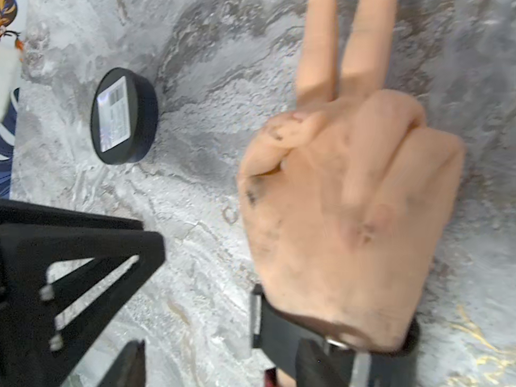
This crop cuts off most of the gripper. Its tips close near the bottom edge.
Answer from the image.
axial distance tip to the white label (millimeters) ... 246
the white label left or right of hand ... left
